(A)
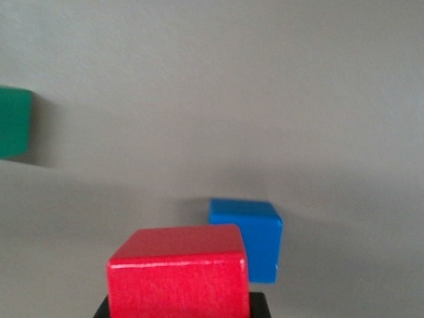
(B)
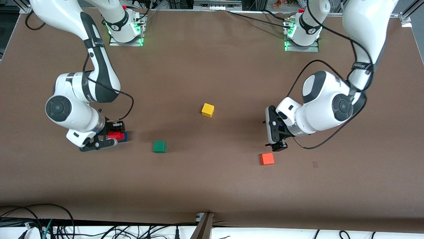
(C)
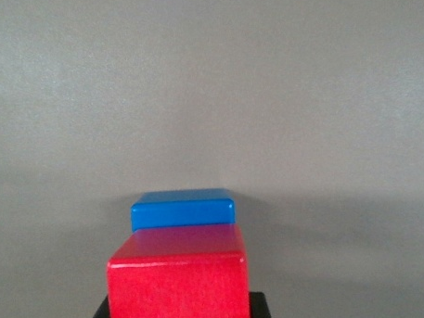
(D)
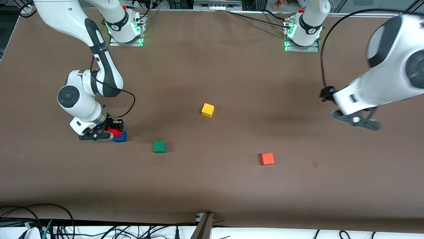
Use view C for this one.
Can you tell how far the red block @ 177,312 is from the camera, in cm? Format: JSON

{"result_cm": 12.3}

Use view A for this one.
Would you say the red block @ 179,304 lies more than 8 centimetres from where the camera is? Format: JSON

{"result": true}

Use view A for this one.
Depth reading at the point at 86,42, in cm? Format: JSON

{"result_cm": 27.3}

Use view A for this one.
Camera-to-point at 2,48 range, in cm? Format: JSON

{"result_cm": 27.4}

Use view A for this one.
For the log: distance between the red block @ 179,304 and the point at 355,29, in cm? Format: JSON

{"result_cm": 24.1}

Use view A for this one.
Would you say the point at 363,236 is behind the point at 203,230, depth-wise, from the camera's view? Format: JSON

{"result": true}

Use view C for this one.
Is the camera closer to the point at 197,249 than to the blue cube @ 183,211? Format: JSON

{"result": true}

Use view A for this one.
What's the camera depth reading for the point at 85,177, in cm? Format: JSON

{"result_cm": 28.8}

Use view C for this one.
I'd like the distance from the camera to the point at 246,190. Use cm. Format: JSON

{"result_cm": 22.0}

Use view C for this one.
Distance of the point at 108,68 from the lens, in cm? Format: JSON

{"result_cm": 21.5}

